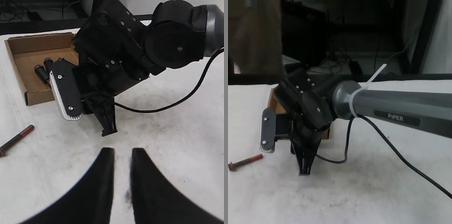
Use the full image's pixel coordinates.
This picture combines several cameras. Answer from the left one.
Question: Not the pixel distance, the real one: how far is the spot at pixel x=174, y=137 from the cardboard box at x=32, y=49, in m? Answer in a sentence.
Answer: The cardboard box at x=32, y=49 lies at a distance from the spot at pixel x=174, y=137 of about 0.366 m.

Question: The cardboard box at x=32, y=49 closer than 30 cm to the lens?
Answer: No

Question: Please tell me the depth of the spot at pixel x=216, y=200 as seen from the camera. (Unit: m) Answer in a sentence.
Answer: The z-distance from the camera to the spot at pixel x=216, y=200 is 0.409 m.

